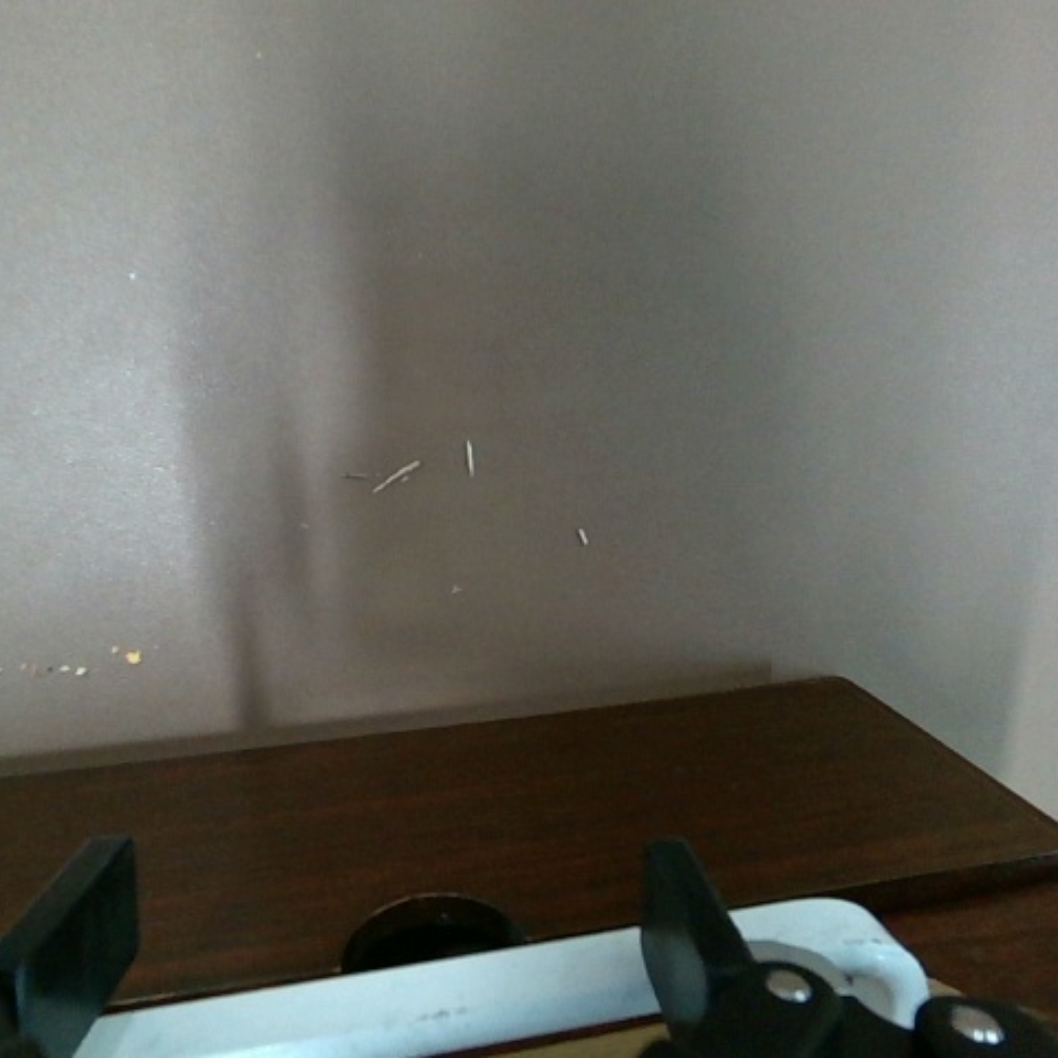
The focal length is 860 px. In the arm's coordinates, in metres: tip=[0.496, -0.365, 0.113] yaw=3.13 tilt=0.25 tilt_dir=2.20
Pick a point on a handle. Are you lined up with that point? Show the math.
Handle: at (457, 1003)
Where the gripper would land: (387, 861)
Offset right in the picture ≈ 0.007 m
Offset up in the picture ≈ -0.002 m
Picture right, in the arm's axes = (cos(yaw), sin(yaw)) = (cos(3.13), sin(3.13)) = (-1.000, 0.012)
Picture up, in the arm's axes = (-sin(yaw), cos(yaw)) = (-0.012, -1.000)
Move = offset right × picture right + offset up × picture up = 0.007 × (-1.000, 0.012) + (-0.002) × (-0.012, -1.000) = (-0.007, 0.002) m
New position = tip + move = (0.496, -0.365) + (-0.007, 0.002) = (0.489, -0.363) m
Distance to move = √((-0.007)² + 0.002²) = 0.007 m
Lined up (within 0.02 m)? 0.007 < 0.02, so yes
